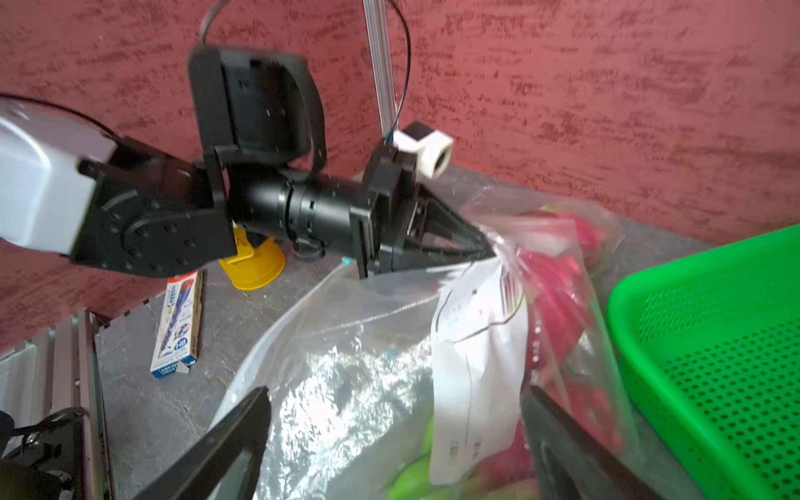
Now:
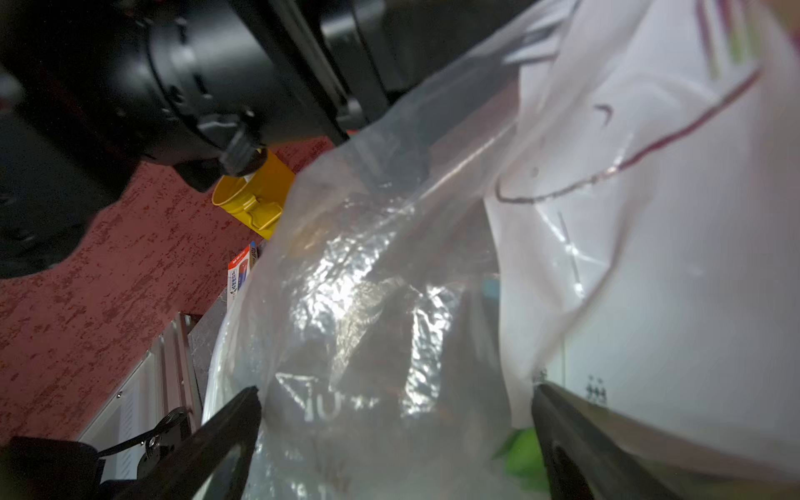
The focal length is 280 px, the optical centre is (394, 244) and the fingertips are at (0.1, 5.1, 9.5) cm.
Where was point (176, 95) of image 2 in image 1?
[292, 221]
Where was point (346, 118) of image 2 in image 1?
[371, 266]
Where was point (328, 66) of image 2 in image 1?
[372, 246]
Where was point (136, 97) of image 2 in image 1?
[268, 209]
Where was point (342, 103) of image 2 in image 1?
[371, 259]
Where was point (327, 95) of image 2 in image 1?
[366, 252]
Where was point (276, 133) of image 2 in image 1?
[331, 253]
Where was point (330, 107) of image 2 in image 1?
[365, 257]
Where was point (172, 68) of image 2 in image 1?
[299, 211]
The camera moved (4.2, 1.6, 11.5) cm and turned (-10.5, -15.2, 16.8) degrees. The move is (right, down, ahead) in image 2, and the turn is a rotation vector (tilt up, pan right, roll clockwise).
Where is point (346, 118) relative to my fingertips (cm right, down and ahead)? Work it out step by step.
In image 1: (371, 266)
Lens distortion: small, but non-square pixels can throw off triangulation
Depth by eye ≈ 8.7 cm
Right of the camera ≈ -1.5 cm
Down from the camera ≈ -3.6 cm
From the fingertips = (right, down, depth) - fingertips = (-1.5, -3.6, 8.7) - (0.1, 5.1, 9.5) = (-1.6, -8.7, -0.8) cm
Would the fingertips close on that exact spot? no
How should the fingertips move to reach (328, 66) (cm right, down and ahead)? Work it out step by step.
In image 1: (372, 246)
Lens distortion: small, but non-square pixels can throw off triangulation
Depth by eye ≈ 7.7 cm
Right of the camera ≈ -1.8 cm
Down from the camera ≈ -4.6 cm
From the fingertips = (right, down, depth) - fingertips = (-1.8, -4.6, 7.7) - (0.1, 5.1, 9.5) = (-1.9, -9.7, -1.8) cm
Would the fingertips close on that exact spot? no
